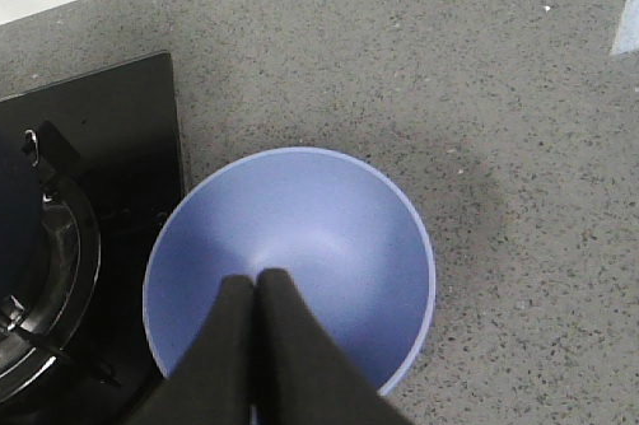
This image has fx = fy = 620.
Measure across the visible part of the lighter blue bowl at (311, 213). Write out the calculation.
True size ≈ 14.9 cm
Edge pixels: (152, 253), (434, 278)
Apparent size = √((434 − 152)² + (278 − 253)²) = 283 px
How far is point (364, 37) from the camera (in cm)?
47.7
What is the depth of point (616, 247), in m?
0.349
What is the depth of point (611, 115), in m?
0.392
